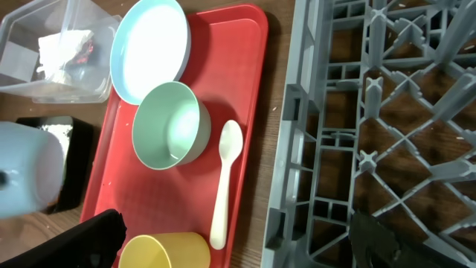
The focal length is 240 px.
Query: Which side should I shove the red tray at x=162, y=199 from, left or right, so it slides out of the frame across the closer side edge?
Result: right
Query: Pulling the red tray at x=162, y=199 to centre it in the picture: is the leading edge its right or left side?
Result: right
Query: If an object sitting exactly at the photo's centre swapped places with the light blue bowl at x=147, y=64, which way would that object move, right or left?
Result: left
